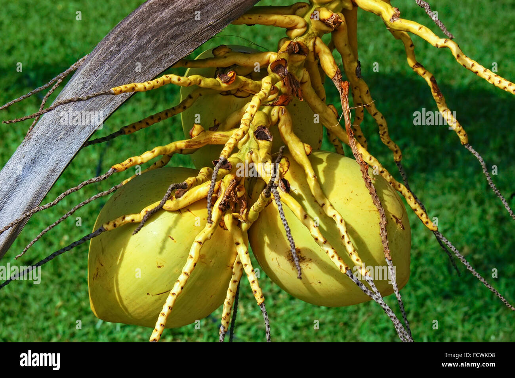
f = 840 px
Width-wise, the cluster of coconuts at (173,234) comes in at 15.3 inches.
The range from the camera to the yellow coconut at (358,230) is 39.5 inches.
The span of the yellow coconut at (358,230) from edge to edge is 7.4 inches.
